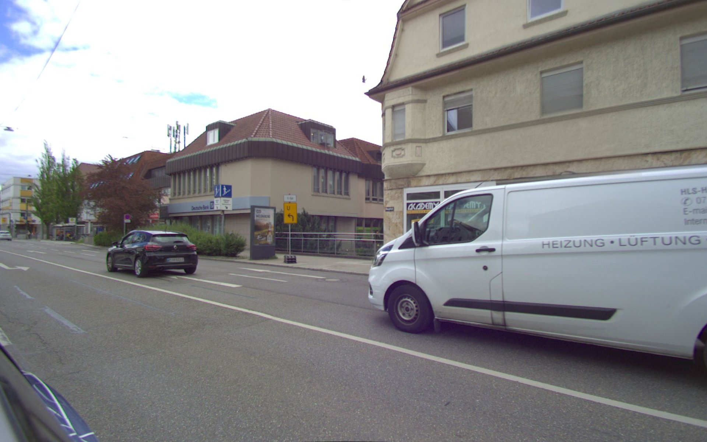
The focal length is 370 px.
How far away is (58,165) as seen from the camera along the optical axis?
63682mm

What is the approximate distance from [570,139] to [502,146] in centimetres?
197

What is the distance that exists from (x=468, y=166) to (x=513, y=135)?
1.80 metres

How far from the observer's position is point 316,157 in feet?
102

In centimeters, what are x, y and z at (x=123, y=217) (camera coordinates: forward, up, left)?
(2933, 18, 1793)

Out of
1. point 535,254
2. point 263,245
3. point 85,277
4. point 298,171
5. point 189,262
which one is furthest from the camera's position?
point 298,171

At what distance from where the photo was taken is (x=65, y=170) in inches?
2173

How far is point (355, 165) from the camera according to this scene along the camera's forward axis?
3488 centimetres

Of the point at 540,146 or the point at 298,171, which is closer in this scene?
the point at 540,146

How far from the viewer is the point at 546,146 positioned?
1151cm

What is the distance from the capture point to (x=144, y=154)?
58621 millimetres

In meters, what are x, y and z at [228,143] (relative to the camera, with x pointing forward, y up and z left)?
(30.53, 6.16, 9.92)

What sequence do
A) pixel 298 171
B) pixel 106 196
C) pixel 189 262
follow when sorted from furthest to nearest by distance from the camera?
pixel 106 196 → pixel 298 171 → pixel 189 262

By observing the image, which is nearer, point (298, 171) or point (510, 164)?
point (510, 164)

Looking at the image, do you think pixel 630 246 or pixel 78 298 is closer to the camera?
pixel 630 246

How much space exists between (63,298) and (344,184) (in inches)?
1098

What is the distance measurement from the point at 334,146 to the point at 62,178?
46061mm

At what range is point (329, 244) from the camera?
2508 centimetres

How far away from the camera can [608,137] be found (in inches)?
413

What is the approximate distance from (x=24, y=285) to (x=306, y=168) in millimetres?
22119

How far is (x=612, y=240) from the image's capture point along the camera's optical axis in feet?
11.5

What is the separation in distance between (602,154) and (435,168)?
17.5 ft

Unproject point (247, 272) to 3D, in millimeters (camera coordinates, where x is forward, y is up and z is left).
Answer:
(13255, -1852, 3622)
